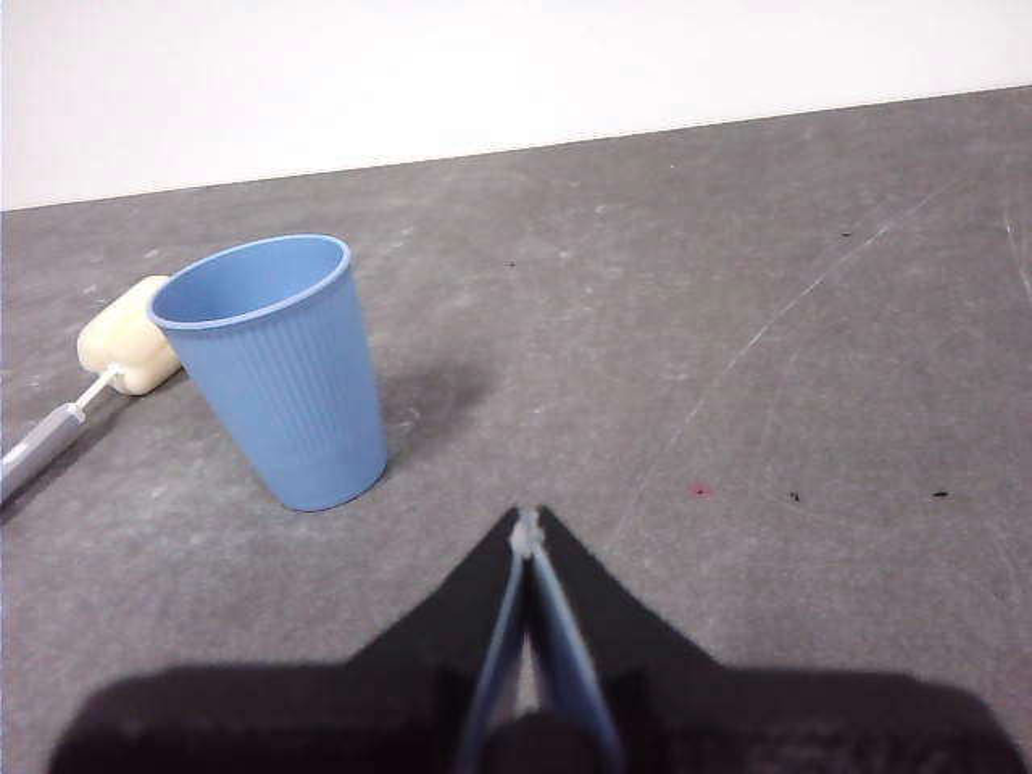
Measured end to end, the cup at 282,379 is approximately 12.2 cm.
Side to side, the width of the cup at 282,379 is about 6.7 cm.
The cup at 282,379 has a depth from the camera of 29.2 cm.
